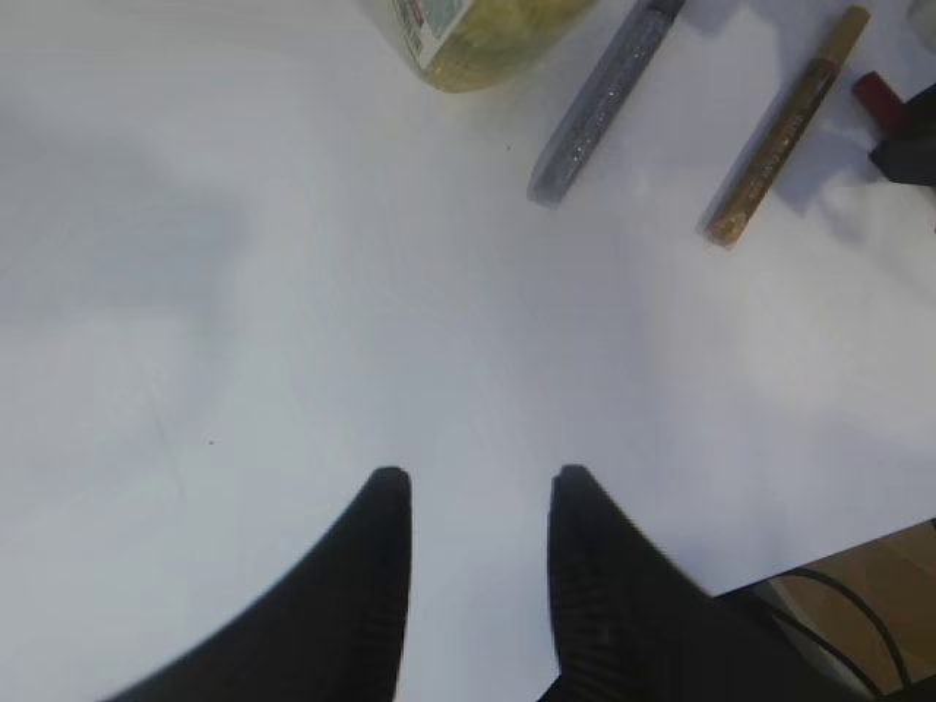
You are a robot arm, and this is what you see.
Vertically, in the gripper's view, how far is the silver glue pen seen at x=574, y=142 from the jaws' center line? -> Up: 3.5 centimetres.
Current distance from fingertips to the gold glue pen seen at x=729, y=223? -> About 25.8 centimetres.
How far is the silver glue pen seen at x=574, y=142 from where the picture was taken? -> About 31.4 centimetres.
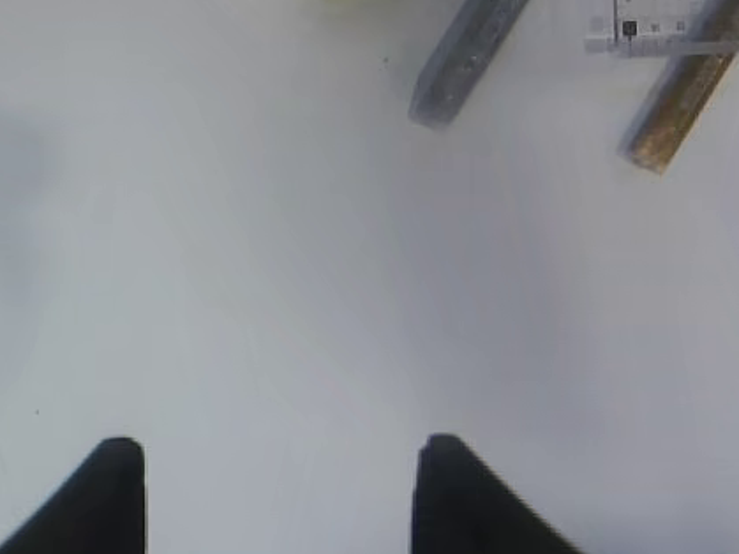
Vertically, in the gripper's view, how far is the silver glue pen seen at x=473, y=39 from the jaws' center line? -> Up: 3.7 centimetres.
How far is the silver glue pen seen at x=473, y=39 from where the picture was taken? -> About 31.4 centimetres.
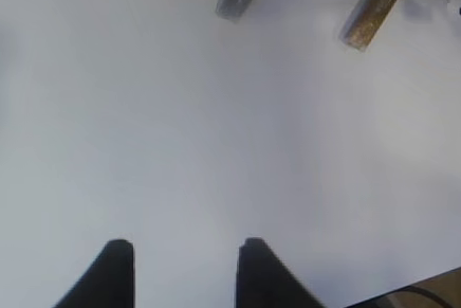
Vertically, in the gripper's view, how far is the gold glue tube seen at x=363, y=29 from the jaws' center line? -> Up: 1.8 centimetres.
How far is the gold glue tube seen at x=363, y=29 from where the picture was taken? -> About 33.1 centimetres.
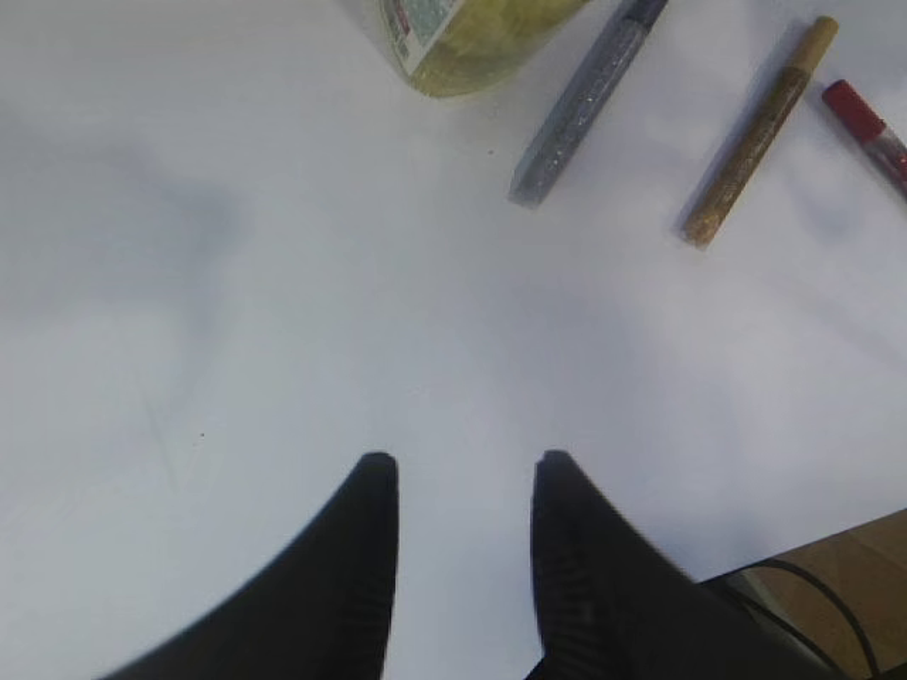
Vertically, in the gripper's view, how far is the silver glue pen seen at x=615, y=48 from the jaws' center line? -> Up: 7.2 centimetres.
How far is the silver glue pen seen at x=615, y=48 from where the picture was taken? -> About 32.1 centimetres.
